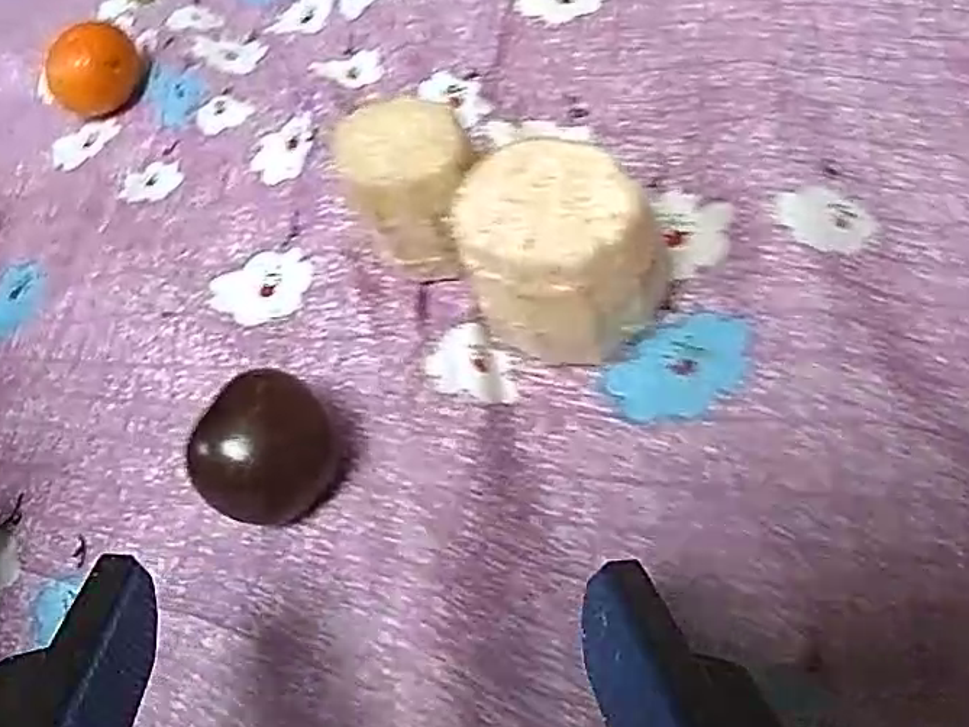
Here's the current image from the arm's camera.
If a photographer sorted just the orange @ x=91, y=71 and the dark round fruit @ x=261, y=456 into near and far layers, would the orange @ x=91, y=71 go in the foreground or the background?
=> The background
A guess about which side of the beige chunk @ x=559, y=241 the dark round fruit @ x=261, y=456 is on turned out incorrect. Which side was guessed, left or right?
=> Right
I want a half-size crop that includes the orange @ x=91, y=71. Which half do I discard, left or right?
=> Right
If this photo were flipped upside down, would the beige chunk appear above the orange @ x=91, y=71?
=> Yes
Within the frame, could more equal-width items be lined up side by side to the right of the orange @ x=91, y=71 than to its left?
=> Yes
Suppose the beige chunk leans over sideways onto the dark round fruit @ x=261, y=456. Which side of the beige chunk should be propped, left or right, camera's view?
=> Left
